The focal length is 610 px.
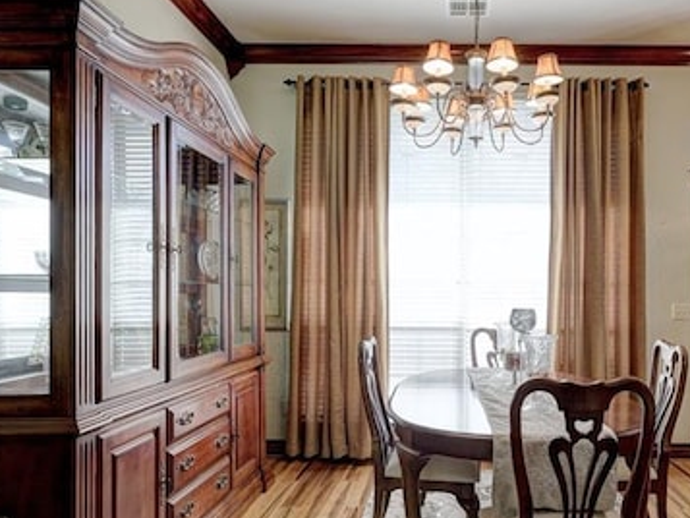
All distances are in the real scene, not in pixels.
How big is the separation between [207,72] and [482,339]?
8.66 feet

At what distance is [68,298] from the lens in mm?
2151

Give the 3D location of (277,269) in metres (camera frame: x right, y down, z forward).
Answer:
(-0.48, 0.09, 4.73)

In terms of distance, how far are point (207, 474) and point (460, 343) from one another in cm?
210

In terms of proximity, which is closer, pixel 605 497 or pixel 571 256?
pixel 605 497

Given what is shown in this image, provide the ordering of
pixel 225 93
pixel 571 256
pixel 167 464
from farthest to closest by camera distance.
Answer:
pixel 571 256 > pixel 225 93 > pixel 167 464

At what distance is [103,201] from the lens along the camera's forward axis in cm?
231

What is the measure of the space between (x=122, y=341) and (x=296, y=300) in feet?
7.11

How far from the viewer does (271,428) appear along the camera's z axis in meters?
4.68

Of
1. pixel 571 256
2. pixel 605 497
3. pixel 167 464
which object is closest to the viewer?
pixel 605 497

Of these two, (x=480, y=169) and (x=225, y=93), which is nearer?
(x=225, y=93)

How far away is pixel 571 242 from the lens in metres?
4.21

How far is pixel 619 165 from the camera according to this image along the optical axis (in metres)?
4.21

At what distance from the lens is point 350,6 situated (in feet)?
13.3

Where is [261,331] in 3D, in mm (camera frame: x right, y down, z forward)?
(-508, 473, 4018)

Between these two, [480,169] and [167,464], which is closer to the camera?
[167,464]

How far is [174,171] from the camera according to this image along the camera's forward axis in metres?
2.86

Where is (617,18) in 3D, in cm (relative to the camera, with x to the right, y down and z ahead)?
(181, -160, 387)

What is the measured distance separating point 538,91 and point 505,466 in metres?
1.67

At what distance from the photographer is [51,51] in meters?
2.20

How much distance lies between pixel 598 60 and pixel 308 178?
2331 millimetres

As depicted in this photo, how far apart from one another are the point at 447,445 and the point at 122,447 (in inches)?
47.3

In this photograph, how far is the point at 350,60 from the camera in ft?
15.4
